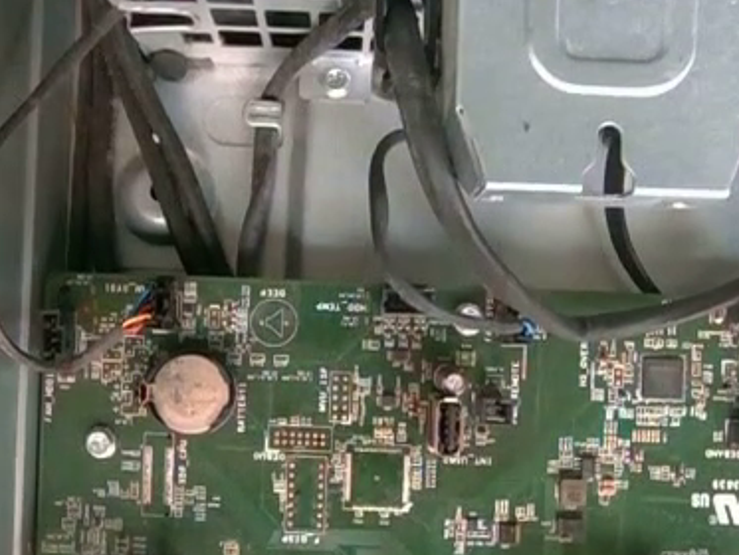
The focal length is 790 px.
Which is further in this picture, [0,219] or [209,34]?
[209,34]

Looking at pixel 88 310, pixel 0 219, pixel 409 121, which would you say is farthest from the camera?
pixel 88 310

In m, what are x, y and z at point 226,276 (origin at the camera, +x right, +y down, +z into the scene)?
(-0.039, 0.000, 0.216)

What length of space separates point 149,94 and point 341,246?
0.215 feet

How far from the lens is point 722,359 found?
0.682ft

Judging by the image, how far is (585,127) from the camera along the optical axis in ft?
0.416

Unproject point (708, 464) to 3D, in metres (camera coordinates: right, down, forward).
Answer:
(0.089, 0.049, 0.205)

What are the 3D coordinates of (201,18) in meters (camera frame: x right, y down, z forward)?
(-0.042, -0.064, 0.198)

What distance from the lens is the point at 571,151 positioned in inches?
4.98

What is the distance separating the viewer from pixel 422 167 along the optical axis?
140 millimetres

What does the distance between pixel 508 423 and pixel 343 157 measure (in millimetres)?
86

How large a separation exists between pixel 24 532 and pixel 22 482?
0.013 meters

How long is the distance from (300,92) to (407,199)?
0.137ft

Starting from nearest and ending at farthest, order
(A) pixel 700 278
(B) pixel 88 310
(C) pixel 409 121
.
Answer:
1. (C) pixel 409 121
2. (B) pixel 88 310
3. (A) pixel 700 278

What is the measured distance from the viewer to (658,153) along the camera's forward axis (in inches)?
5.00

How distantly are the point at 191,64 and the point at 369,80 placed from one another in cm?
5.1

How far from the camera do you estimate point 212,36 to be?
0.209m

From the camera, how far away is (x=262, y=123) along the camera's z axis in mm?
218

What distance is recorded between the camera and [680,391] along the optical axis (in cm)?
20.6

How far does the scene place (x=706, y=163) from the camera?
12.7cm

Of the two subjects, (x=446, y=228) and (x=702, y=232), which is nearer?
(x=446, y=228)

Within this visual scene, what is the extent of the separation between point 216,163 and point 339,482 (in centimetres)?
9.5

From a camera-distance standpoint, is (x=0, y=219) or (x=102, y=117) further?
(x=102, y=117)
